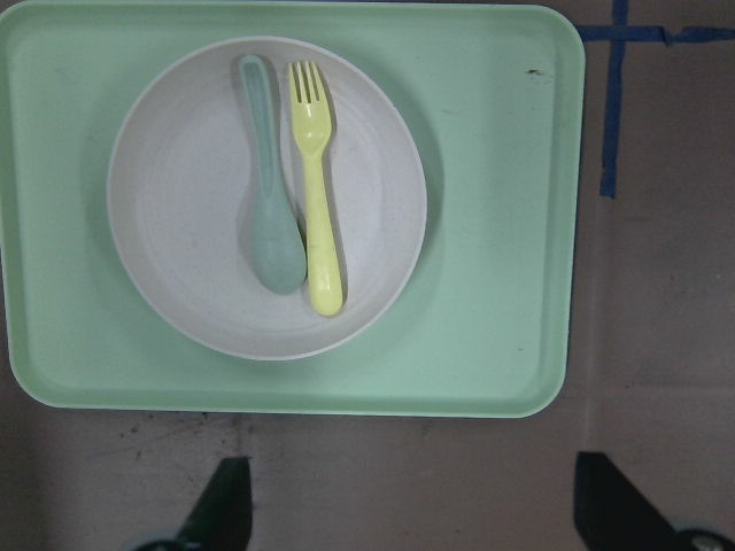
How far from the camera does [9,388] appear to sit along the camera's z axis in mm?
375

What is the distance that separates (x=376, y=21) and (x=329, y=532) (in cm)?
35.4

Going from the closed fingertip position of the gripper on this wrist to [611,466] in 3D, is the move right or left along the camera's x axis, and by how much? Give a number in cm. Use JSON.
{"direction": "right", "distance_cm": 4.9}

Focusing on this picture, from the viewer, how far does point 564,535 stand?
0.388m

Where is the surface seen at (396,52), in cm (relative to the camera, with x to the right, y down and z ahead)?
(1.8, -14.4, 34.1)

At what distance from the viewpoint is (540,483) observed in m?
0.382

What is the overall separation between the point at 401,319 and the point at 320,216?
8.9 cm

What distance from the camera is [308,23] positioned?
1.110 ft

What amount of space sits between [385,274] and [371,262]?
13 millimetres

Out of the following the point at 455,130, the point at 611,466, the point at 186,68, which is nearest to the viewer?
the point at 611,466

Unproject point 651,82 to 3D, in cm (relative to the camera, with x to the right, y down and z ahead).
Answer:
(18.3, -12.6, 34.3)

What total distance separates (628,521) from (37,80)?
1.308 ft

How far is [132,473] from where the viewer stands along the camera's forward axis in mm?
383

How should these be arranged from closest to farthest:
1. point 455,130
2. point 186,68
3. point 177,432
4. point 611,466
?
point 611,466
point 186,68
point 455,130
point 177,432

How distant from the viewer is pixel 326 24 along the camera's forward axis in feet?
1.111

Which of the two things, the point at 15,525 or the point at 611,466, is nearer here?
the point at 611,466

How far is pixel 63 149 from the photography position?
0.350 meters

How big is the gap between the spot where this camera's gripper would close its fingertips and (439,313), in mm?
210

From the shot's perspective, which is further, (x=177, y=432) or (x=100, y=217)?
(x=177, y=432)

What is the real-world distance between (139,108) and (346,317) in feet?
0.604

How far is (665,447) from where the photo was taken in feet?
1.237

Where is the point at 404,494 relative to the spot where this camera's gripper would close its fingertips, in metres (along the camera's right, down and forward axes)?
(0.014, 0.099, 0.224)

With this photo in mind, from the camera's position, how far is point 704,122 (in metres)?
0.346

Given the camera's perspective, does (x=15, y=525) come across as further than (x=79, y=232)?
Yes

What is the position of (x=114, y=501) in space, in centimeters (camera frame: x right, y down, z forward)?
(-18.6, 16.3, 38.7)

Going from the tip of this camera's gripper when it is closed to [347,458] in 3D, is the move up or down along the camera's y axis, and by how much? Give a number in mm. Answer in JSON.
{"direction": "down", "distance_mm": 72}

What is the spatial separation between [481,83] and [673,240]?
6.52 inches
